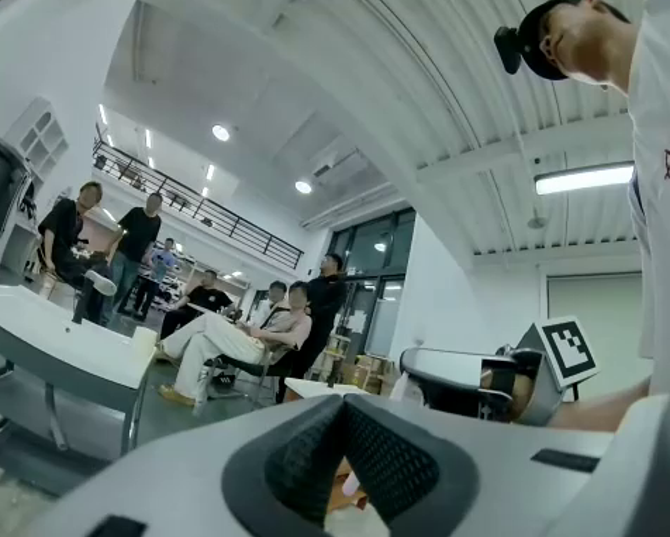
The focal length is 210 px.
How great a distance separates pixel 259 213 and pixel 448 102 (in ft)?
22.233

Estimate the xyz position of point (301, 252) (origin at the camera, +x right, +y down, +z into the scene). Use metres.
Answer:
(-1.201, -0.570, 7.673)

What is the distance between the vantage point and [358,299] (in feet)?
16.984

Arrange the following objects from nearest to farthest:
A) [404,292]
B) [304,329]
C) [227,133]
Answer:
[304,329] < [404,292] < [227,133]

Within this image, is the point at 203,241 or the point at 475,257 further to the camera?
the point at 203,241

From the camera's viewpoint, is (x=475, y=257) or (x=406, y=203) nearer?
(x=475, y=257)

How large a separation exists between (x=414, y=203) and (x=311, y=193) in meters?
5.511

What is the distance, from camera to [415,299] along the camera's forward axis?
11.883 feet

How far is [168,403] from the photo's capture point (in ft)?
3.419

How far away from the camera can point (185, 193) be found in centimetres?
551.6

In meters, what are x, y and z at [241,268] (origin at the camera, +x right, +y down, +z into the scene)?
(-3.206, -0.029, 6.978)

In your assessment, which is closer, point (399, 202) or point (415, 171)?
point (415, 171)

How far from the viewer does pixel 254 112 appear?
488.8 cm

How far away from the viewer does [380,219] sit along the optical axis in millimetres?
5941

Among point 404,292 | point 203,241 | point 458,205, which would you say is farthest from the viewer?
point 203,241

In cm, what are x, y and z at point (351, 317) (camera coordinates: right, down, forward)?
(39.2, 120.1, 505.2)

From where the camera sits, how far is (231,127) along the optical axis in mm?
5378

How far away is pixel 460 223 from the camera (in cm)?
250.6

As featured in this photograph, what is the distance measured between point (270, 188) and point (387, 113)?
6.289 meters

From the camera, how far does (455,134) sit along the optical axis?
4.985ft

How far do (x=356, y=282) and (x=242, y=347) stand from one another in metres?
4.270

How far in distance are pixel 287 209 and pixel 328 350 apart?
5942 mm

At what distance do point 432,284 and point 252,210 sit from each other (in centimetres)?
611.0
